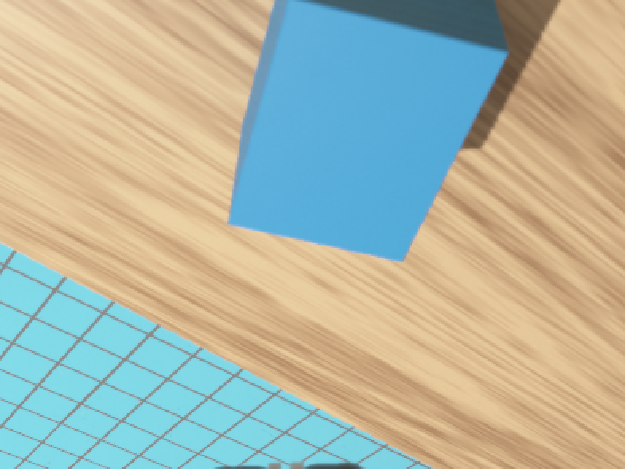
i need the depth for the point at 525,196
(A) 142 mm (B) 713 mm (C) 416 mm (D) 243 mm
D
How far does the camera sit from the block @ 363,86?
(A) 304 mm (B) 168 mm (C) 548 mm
B
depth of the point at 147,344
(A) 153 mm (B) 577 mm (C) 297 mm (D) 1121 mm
C
